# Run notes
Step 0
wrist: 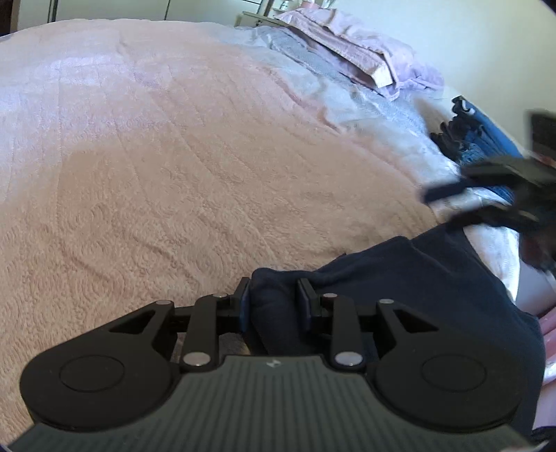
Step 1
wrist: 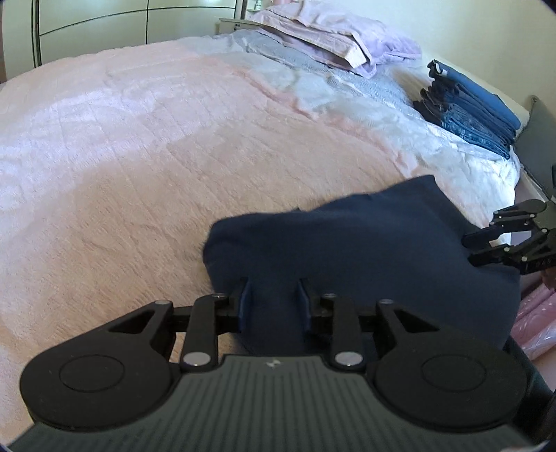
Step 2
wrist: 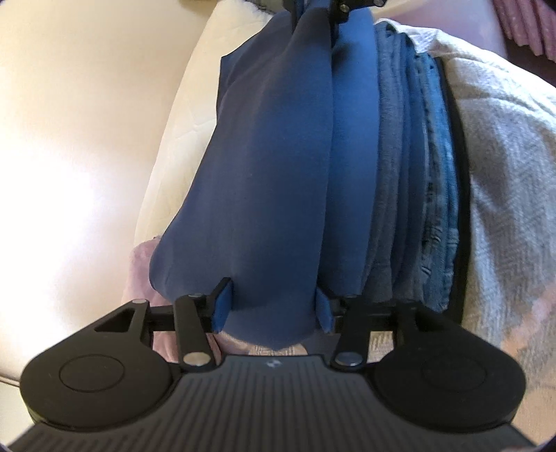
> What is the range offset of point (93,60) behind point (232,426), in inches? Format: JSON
{"answer_in": 17.3}
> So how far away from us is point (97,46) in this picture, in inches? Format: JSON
{"answer_in": 18.1}
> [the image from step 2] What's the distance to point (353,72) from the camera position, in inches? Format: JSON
{"answer_in": 5.9}
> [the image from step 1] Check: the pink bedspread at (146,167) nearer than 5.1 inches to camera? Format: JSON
{"answer": false}
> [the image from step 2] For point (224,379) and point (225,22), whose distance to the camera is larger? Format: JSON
{"answer": "point (225,22)"}
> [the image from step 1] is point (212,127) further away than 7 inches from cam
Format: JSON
{"answer": true}
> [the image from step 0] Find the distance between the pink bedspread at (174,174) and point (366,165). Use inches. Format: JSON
{"answer_in": 10.0}
